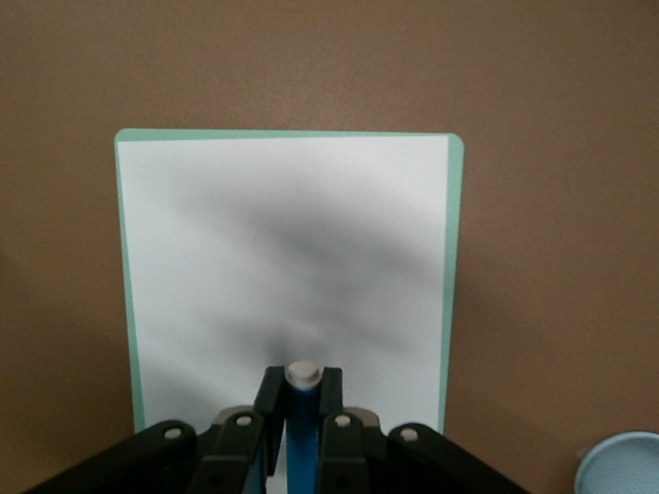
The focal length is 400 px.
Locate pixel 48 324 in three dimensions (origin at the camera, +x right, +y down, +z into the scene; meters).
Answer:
(-0.200, 0.053, 0.278)

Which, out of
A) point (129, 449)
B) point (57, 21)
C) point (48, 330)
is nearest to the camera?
point (129, 449)

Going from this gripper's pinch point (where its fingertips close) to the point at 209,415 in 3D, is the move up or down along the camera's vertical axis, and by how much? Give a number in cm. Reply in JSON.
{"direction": "down", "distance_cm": 6.0}

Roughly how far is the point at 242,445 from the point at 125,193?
0.690 feet

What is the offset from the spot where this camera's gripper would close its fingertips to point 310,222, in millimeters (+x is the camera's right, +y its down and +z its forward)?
(-3, -77, 96)

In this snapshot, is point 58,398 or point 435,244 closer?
point 435,244

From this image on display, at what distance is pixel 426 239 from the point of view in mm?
260

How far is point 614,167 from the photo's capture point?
0.822 ft

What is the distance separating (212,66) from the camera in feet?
0.810

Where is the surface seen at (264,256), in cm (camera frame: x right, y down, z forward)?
(-4.5, 0.5, 26.5)

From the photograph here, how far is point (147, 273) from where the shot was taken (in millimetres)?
269

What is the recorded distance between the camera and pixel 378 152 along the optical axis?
25.2 centimetres

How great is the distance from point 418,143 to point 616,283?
0.532ft

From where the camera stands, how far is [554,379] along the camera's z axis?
0.900ft

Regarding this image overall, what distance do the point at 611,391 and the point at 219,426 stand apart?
279mm

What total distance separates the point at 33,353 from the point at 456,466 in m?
0.307

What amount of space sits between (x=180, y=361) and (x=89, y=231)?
4.27 inches

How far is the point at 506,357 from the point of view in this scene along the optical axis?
0.895 ft

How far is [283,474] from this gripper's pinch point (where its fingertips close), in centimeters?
16.1

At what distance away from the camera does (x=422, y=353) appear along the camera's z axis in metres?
0.272

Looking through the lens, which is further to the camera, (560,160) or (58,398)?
(58,398)

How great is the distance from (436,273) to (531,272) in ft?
0.209

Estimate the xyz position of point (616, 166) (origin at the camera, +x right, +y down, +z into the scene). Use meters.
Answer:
(0.180, -0.053, 0.250)

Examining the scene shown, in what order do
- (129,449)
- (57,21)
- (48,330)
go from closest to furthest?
(129,449), (57,21), (48,330)

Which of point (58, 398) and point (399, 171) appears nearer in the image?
point (399, 171)

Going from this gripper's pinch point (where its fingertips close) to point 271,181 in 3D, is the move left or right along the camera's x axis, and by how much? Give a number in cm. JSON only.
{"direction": "left", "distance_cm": 2.8}

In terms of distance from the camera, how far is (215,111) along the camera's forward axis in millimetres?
251
